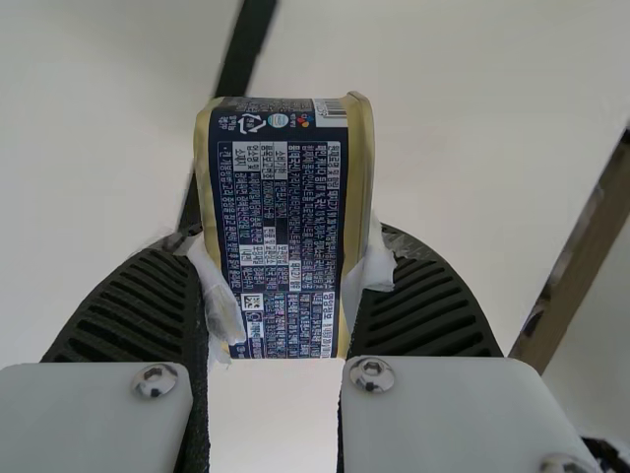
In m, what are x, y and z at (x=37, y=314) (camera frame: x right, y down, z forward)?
(-0.171, 0.048, 0.235)

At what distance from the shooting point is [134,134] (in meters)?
0.212

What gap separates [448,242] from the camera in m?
0.297

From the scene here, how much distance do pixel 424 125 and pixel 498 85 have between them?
6.1 centimetres

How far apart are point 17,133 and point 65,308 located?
0.104 meters

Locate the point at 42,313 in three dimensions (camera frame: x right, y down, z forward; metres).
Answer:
(-0.168, 0.048, 0.235)

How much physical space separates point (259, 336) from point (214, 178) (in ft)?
0.164

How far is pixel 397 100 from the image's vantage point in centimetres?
24.7

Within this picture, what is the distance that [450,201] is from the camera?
28.6 cm

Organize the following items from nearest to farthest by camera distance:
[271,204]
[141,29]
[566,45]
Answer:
[271,204] < [141,29] < [566,45]

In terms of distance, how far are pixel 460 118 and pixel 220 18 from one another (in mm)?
165

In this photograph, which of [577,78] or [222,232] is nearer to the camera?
[222,232]

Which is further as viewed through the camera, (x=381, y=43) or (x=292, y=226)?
(x=381, y=43)

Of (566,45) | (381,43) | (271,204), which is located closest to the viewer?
(271,204)

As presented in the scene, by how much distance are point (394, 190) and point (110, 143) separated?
178 millimetres

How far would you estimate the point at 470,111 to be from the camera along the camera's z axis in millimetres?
265

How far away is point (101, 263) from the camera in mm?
233

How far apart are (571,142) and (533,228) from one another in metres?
0.072

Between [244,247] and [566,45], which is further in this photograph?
[566,45]

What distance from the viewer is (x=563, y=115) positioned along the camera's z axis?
11.32 inches

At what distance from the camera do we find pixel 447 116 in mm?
261

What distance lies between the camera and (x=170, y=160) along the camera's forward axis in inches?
8.69

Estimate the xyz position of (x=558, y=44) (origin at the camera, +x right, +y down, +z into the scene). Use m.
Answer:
(0.170, -0.134, 0.268)
